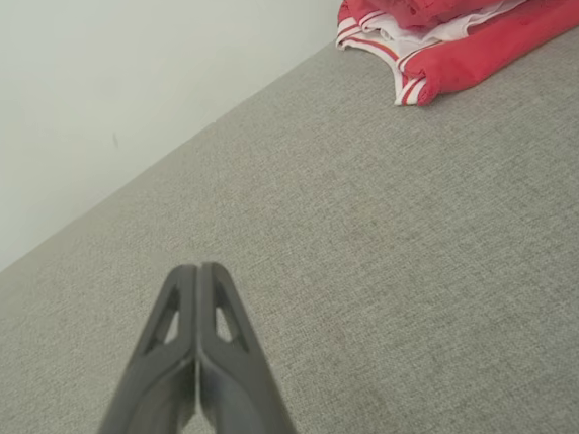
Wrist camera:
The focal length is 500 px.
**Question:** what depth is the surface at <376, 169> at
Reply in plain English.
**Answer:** The distance between the camera and the surface at <376, 169> comes out to 10.7 inches.

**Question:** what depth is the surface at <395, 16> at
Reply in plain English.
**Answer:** The distance between the camera and the surface at <395, 16> comes out to 14.1 inches.

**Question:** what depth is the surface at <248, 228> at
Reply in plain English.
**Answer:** The distance between the camera and the surface at <248, 228> comes out to 11.3 inches.

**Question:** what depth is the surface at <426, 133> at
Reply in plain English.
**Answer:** The distance between the camera and the surface at <426, 133> comes out to 10.8 inches.

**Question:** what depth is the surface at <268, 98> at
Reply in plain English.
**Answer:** The distance between the camera and the surface at <268, 98> comes out to 17.2 inches.

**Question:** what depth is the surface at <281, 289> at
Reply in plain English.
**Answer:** The distance between the camera and the surface at <281, 289> comes out to 9.4 inches.

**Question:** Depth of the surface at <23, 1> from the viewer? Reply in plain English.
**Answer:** The distance between the camera and the surface at <23, 1> comes out to 21.1 inches.

